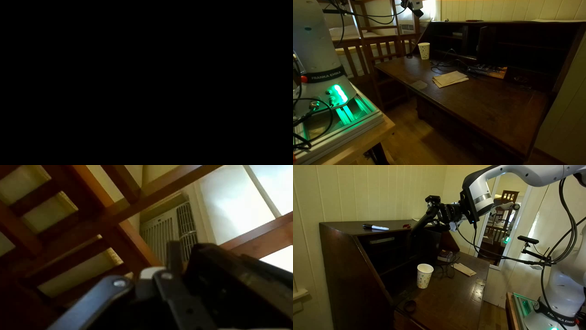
checking depth order, the spot at <225, 234> or the spot at <10, 285> nearer the camera? -> The spot at <10, 285>.
farther from camera: the spot at <84, 226> or the spot at <22, 304>? -> The spot at <22, 304>.
Guess how far the spot at <85, 244> is from the lens. -> About 85.1 cm.
